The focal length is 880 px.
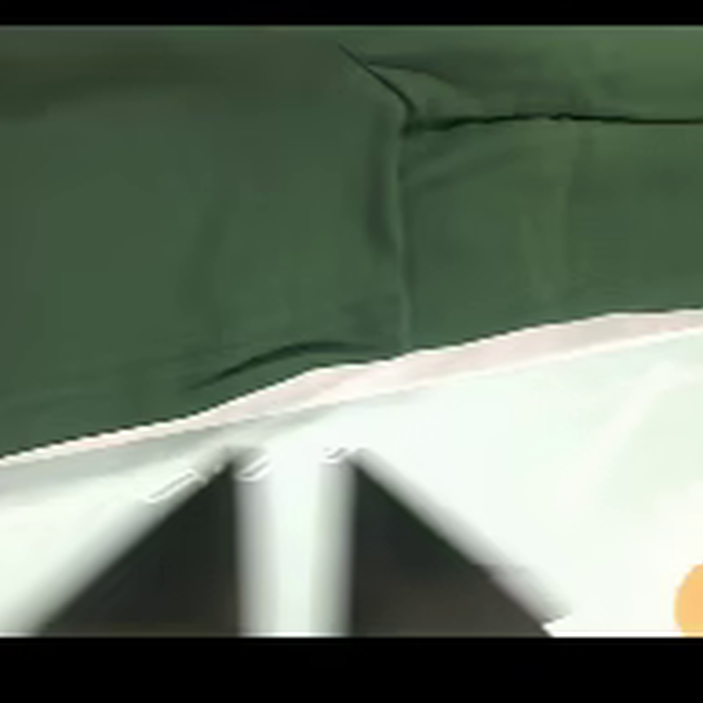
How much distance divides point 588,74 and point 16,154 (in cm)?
23.3

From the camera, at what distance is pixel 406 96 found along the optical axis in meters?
0.328

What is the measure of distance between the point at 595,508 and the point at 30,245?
271 millimetres

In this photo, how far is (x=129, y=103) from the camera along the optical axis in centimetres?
28.1

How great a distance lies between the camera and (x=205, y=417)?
31.5 centimetres

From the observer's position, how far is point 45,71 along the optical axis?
0.889 feet

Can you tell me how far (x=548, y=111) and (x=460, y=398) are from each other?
4.86 inches

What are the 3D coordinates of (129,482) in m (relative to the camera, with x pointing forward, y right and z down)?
(0.304, -0.078, 0.046)

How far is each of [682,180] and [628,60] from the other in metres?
0.061

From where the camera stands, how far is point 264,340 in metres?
0.310

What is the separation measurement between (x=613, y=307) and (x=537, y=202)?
6.6 cm

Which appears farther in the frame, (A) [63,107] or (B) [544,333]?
(B) [544,333]

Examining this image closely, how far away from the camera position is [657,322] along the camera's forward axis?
412 millimetres

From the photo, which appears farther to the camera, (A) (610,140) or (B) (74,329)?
(A) (610,140)

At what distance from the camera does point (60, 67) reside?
0.896 ft

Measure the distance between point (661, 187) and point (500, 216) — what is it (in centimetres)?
9.0

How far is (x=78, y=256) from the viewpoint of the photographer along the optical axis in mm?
277

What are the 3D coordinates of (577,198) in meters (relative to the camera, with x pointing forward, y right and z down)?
(0.374, 0.095, -0.065)

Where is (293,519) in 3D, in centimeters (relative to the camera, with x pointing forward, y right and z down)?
(33.5, -2.2, 6.4)

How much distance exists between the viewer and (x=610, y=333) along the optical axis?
15.72 inches

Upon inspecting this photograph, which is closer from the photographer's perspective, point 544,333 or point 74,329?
point 74,329
